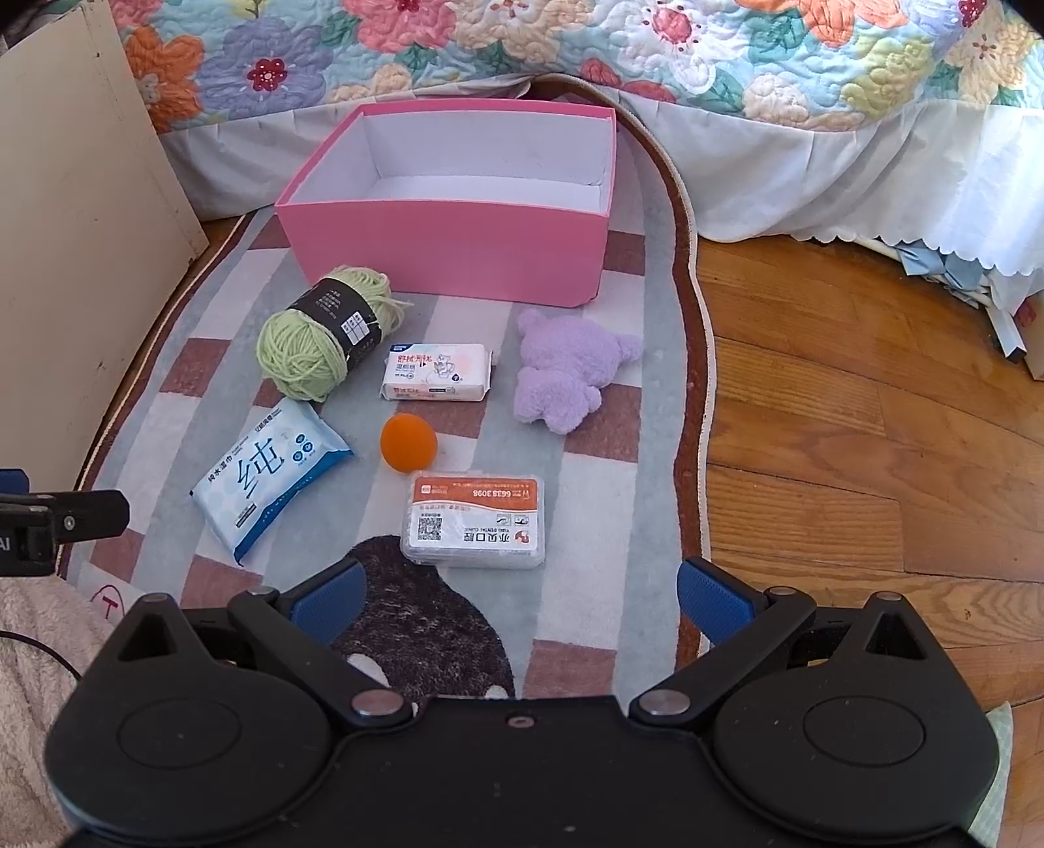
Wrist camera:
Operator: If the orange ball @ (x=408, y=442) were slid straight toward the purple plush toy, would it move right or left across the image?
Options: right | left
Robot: right
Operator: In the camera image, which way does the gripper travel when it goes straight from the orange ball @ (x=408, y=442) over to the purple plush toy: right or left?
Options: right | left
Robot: right
